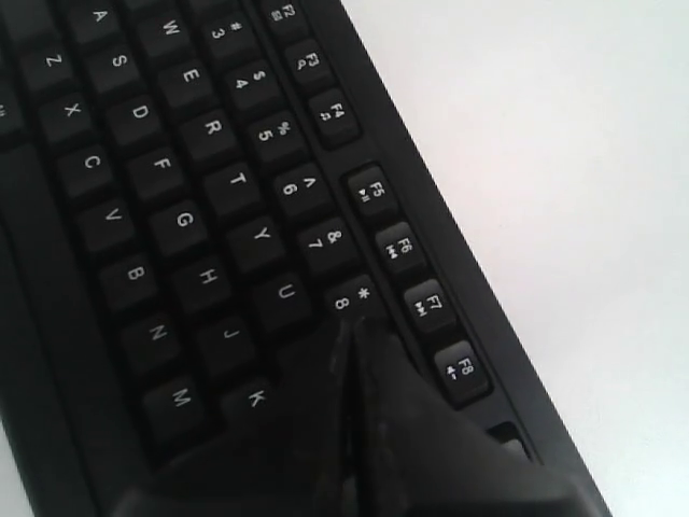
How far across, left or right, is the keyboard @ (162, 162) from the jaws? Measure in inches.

Just about 2 in to the left.

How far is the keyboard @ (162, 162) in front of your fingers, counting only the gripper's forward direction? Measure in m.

That'd be 0.06 m.

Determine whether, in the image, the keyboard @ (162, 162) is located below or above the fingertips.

The keyboard @ (162, 162) appears above the fingertips in the image.

